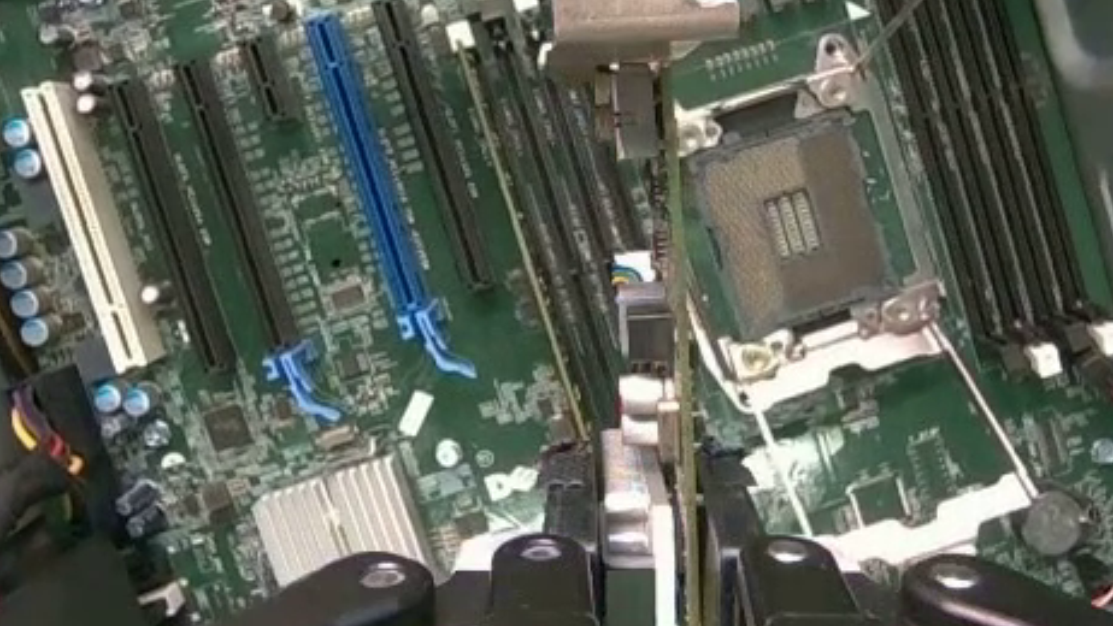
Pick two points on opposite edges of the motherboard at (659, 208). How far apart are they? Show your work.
Physical size ~ 30.3 cm
Edge pixels: (92, 390), (1049, 84)
Size in pixels = sqrt((1049 - 92)**2 + (390 - 84)**2) = 1005 px
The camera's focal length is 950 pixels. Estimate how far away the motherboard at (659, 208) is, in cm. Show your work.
Distance from the camera = focal length * physical size / size in pixels = 950 * 30.3 / 1005 = 28.6 cm
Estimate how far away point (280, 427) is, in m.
0.29
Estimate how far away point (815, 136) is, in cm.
28.5
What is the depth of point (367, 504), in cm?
28.1
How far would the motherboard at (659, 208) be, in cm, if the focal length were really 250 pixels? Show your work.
Distance from the camera = focal length * physical size / size in pixels = 250 * 30.3 / 1005 = 7.5 cm
